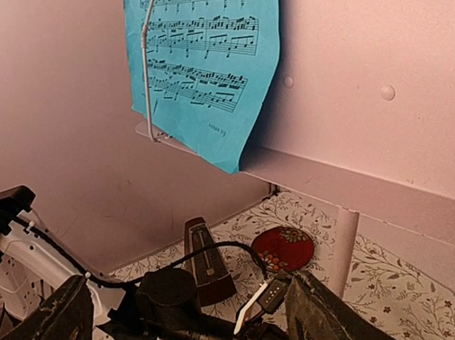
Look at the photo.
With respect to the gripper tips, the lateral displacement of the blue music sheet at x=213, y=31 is 2.1 cm right.
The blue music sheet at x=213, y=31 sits 22.9 cm from the camera.
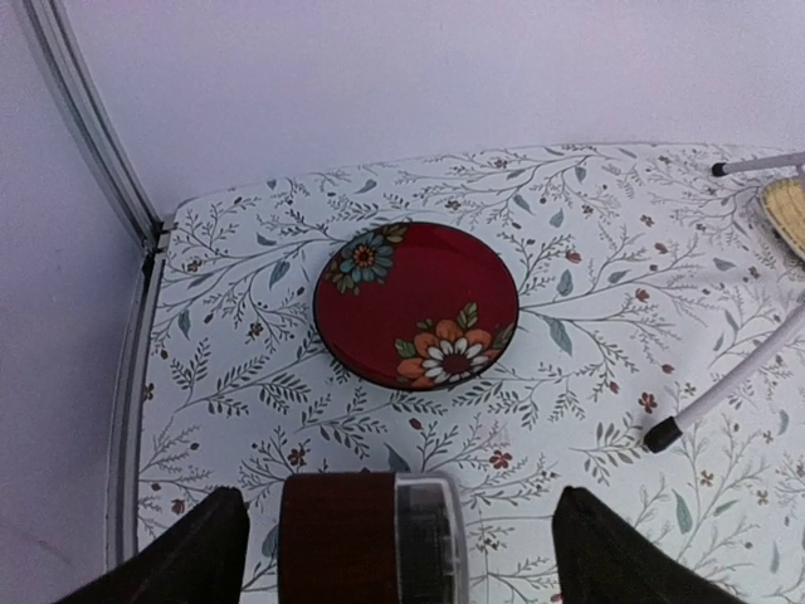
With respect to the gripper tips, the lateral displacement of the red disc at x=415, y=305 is 1.2 cm right.
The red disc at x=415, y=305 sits 33.9 cm from the camera.
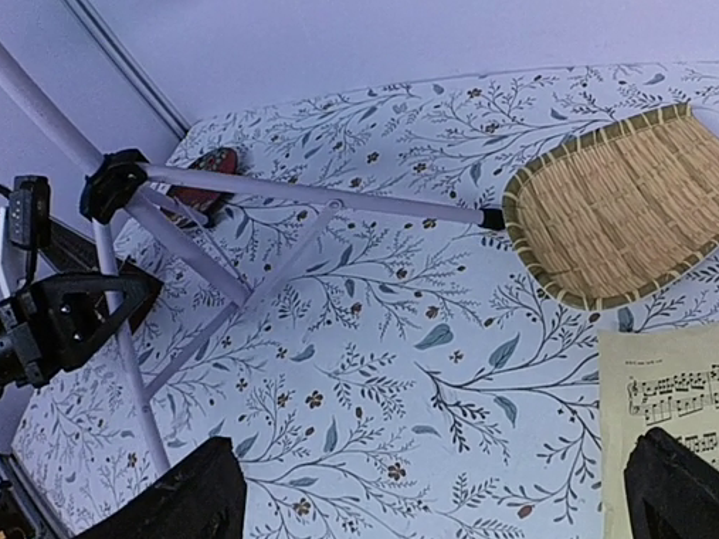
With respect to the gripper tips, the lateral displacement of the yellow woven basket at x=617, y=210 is 15.9 cm right.
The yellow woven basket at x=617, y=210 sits 38.9 cm from the camera.
